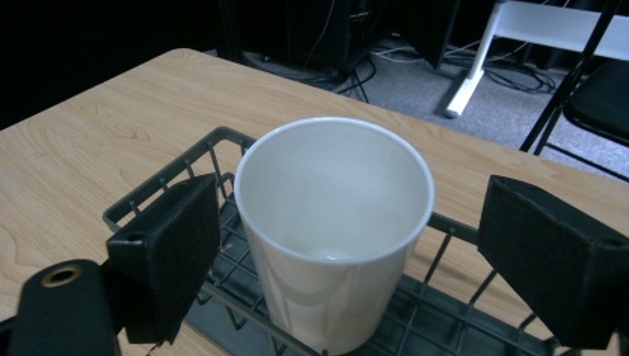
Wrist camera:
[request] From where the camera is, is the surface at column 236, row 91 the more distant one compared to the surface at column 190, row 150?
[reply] yes
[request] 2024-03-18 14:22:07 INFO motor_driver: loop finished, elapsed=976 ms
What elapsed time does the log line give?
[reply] 976 ms
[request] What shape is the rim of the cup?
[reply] Round
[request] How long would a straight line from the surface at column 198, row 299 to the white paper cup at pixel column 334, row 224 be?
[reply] 4.4 in
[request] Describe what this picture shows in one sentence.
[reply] An empty white cup stands in a dark wire basket on a light wooden table, with black gripper fingers on either side of it.
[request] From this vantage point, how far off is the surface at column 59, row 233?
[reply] 11.0 in
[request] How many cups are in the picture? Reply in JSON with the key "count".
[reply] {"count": 1}
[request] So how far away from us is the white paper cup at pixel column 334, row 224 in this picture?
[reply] 7.2 in
